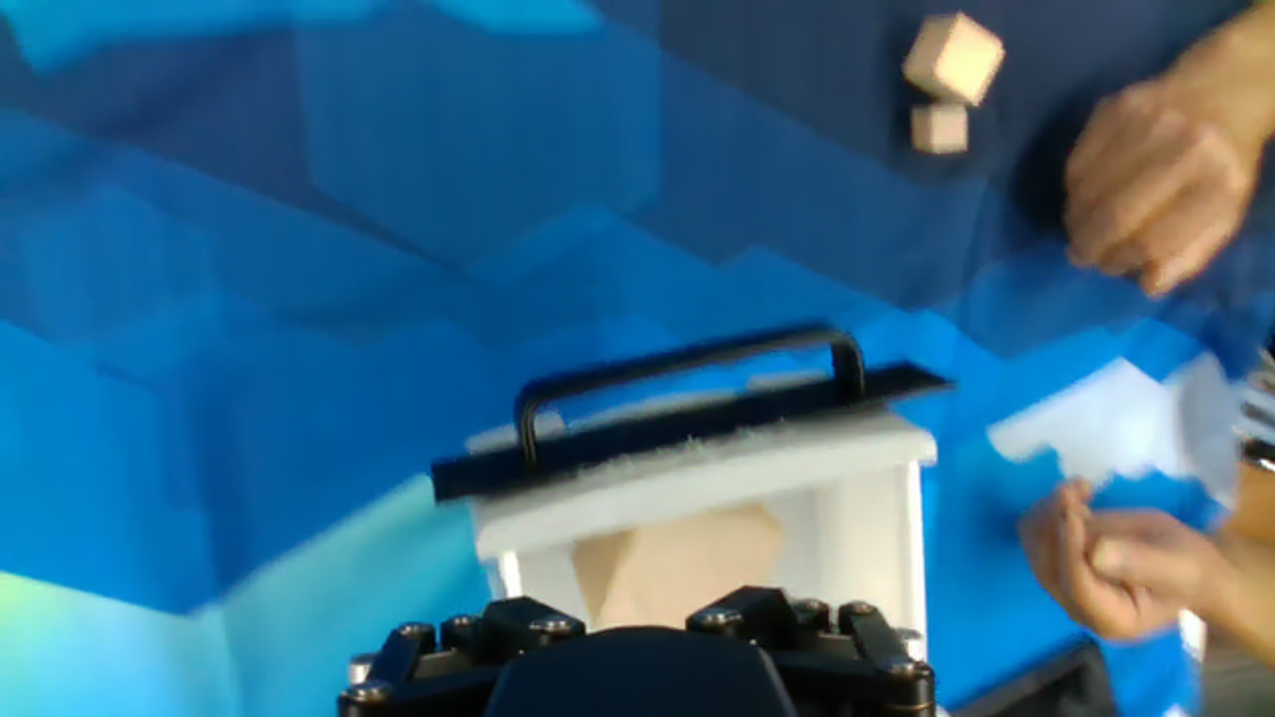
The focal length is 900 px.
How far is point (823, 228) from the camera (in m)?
0.496
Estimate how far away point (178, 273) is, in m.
0.430
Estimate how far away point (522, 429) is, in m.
0.323
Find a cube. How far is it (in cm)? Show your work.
Location: (959, 50)
Edge pixels: (917, 40), (992, 77)
Span in the image = √((992 − 917)² + (77 − 40)²) = 84 px
Real span ≈ 4.3 cm
Depth = focal length × real span / span in the image = 900 × 4.3 / 84 = 46.1 cm
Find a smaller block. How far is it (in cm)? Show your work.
Location: (941, 120)
Edge pixels: (913, 128), (967, 128)
Span in the image = 967 − 913 = 54 px
Real span ≈ 2.7 cm
Depth = focal length × real span / span in the image = 900 × 2.7 / 54 = 45.0 cm
